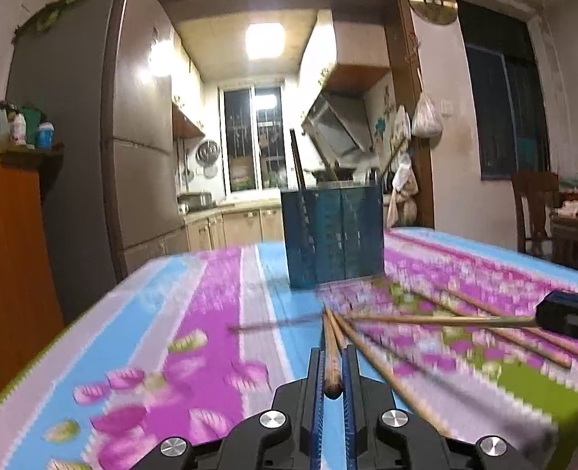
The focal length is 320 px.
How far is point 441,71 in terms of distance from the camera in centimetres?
157.4

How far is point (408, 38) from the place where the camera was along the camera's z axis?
1533 mm

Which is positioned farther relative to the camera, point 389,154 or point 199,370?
point 389,154

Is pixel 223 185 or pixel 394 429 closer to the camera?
pixel 394 429

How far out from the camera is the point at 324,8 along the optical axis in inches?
67.46

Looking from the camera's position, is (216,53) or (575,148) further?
(216,53)

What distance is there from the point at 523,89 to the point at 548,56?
481 millimetres

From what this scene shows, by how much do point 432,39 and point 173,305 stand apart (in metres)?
1.971

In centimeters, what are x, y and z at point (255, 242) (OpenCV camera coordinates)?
(-35.4, 7.1, 337.2)

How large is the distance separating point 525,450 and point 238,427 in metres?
0.161

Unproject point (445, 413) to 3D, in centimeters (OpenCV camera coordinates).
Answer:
(9.6, 11.0, 16.1)

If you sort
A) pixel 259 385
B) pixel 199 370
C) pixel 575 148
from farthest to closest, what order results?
pixel 575 148 → pixel 199 370 → pixel 259 385

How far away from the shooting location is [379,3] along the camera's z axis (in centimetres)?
161.5

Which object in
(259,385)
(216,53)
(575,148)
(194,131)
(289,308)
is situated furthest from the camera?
(194,131)

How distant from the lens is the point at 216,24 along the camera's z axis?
7.269ft

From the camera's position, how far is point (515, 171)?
1.794 meters

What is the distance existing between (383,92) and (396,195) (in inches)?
34.41

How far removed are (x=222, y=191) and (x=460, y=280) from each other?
11.529 feet

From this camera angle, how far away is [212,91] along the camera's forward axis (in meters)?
3.597

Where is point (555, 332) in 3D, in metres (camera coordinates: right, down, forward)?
(0.131, 0.045, 0.114)

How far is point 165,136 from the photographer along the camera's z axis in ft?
4.354

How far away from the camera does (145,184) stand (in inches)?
43.12

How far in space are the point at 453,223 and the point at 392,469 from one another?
1860 millimetres
